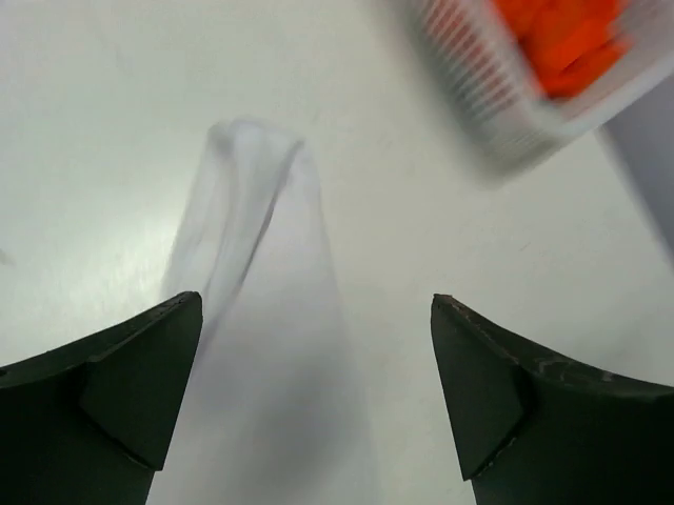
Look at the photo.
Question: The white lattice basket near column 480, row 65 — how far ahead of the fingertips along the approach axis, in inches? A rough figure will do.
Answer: roughly 11 inches

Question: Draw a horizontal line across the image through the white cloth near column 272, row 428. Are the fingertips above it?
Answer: yes

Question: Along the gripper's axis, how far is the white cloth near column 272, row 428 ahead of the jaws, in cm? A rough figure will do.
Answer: roughly 2 centimetres

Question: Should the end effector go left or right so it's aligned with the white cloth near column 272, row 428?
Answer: left

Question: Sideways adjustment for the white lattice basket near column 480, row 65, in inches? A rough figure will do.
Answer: right by 6 inches

